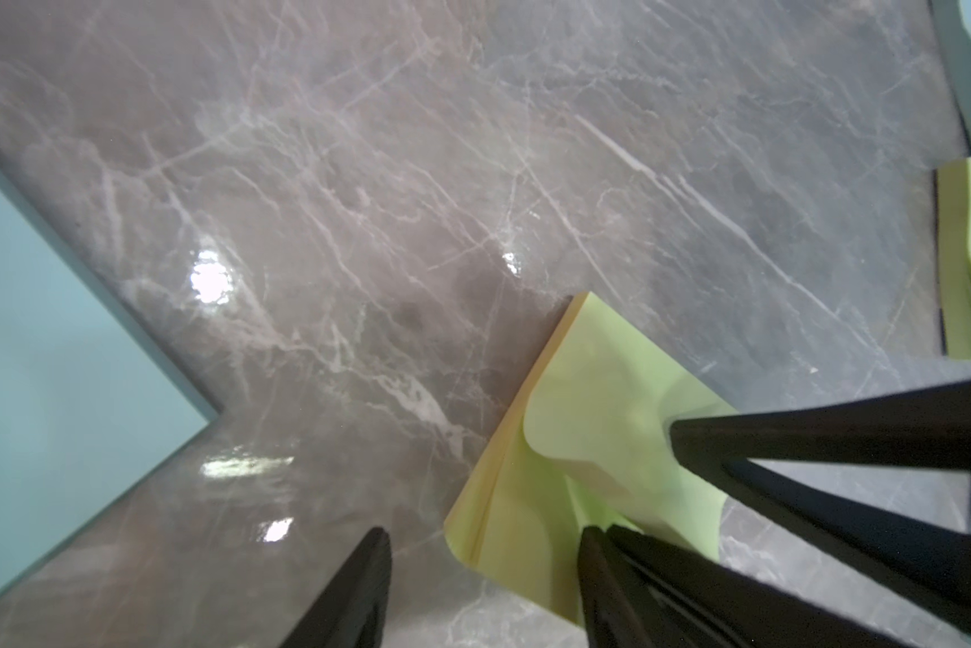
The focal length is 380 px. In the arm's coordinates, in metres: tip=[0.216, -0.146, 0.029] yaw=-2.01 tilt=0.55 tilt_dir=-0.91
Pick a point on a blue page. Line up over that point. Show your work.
Blue page: pixel (79, 408)
Going straight down, the gripper lands at: (471, 516)
Error right in the image ≈ -0.089 m
Error up in the image ≈ 0.036 m
Image right, in the arm's axes = (cos(yaw), sin(yaw)) = (cos(-2.01), sin(-2.01)) = (-0.425, -0.905)
Image up, in the arm's axes = (-sin(yaw), cos(yaw)) = (0.905, -0.425)
Move = error right * image right + error up * image up = -0.089 * (-0.425, -0.905) + 0.036 * (0.905, -0.425) = (0.070, 0.065) m
Goal = tip + move = (0.216, -0.146) + (0.070, 0.065) = (0.286, -0.081) m
Length of the move = sqrt(0.070^2 + 0.065^2) = 0.096 m
Already lined up (within 0.02 m)? 0.096 >= 0.02, so no
